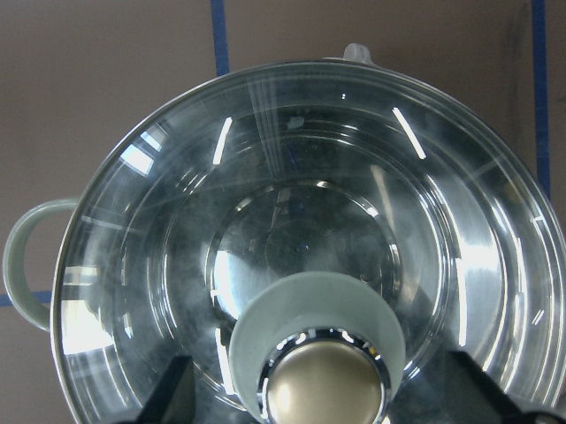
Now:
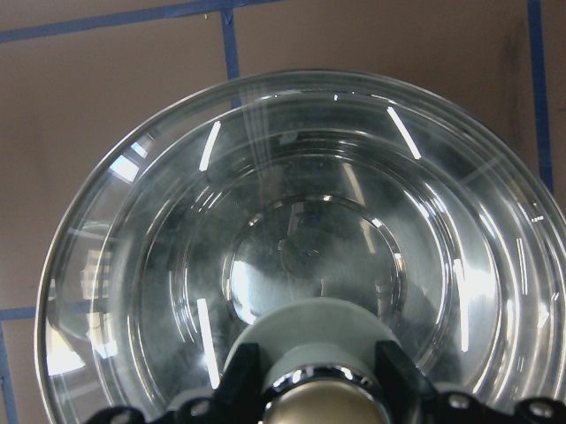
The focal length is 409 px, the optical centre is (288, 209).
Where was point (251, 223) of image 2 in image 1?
[238, 209]
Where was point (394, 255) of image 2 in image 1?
[390, 246]
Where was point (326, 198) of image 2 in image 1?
[320, 183]
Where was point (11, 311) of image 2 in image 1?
out of view
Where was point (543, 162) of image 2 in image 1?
[541, 154]
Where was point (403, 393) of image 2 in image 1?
on the gripper
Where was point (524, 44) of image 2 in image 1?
[526, 29]
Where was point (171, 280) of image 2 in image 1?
[148, 268]
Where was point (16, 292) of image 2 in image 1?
out of view
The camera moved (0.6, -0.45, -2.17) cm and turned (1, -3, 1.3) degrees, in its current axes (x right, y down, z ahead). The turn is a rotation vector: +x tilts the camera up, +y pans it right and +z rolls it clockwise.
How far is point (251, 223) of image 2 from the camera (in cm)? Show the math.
In image 1: (238, 209)
Lens distortion: small
Corrected for the turn = (238, 209) rotated by (-1, 3, -1.3) degrees = (260, 217)
Shift in x = 260 - 251 = 9 px, too small to triangulate
Depth ~ 26.7 cm
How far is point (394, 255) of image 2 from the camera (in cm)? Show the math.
In image 1: (390, 246)
Lens distortion: small
Corrected for the turn = (390, 246) rotated by (-1, 3, -1.3) degrees = (414, 251)
Shift in x = 414 - 394 = 20 px
Pixels from centre = 414 - 288 = 126 px
Depth = (focal length * move right - pixels from centre * move ahead) / shift = (409 * 0.6 - 126 * (-2.17)) / 20 = (245.4 - (-273.42)) / 20 = 518.82 / 20 = 25.9 cm
